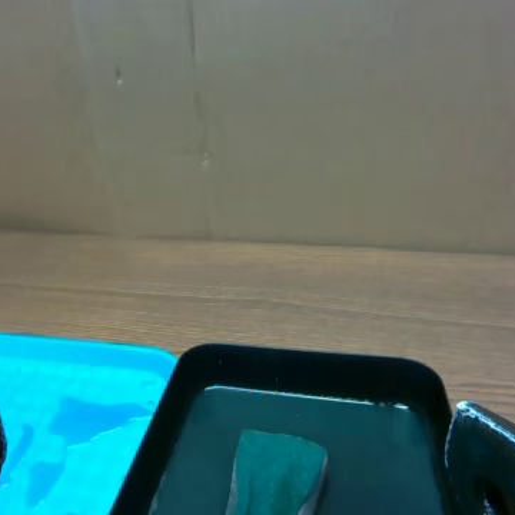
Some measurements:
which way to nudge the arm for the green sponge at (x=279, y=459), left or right Right
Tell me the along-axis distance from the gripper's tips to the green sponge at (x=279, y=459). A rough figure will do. Approximately 13 cm
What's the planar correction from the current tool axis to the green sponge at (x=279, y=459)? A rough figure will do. Right by 3 cm, down by 15 cm
